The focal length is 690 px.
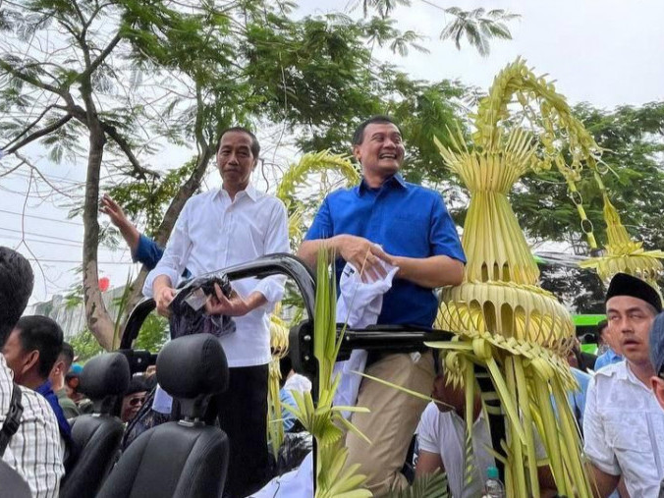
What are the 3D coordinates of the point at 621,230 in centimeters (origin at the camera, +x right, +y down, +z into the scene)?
(114, -7, 273)

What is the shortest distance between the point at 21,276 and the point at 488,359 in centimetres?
139

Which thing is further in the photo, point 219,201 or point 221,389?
point 219,201

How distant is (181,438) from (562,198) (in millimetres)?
10931

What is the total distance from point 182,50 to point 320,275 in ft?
19.9

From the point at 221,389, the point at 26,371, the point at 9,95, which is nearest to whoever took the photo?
the point at 221,389

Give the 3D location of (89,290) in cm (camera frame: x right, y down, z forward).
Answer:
(-268, 46, 771)

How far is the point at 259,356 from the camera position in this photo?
286 cm

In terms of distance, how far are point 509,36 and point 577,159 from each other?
4623 mm

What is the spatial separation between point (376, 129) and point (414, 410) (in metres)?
1.06

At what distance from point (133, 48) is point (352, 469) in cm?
675

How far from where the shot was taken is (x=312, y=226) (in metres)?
2.75

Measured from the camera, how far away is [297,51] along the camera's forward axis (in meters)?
7.77

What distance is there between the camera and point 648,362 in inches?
105

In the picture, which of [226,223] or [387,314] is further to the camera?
[226,223]

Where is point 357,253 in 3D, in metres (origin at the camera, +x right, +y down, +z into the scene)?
(0.08, 0.02, 2.22)

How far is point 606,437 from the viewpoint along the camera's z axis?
8.55 ft

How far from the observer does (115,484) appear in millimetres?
2142

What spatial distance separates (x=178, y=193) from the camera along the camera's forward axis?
27.2 ft

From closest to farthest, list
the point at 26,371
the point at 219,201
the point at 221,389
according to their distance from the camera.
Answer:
the point at 221,389 < the point at 26,371 < the point at 219,201

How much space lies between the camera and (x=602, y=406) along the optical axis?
2.65 metres

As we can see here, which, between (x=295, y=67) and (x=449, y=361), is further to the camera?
(x=295, y=67)

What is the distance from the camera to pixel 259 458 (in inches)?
105
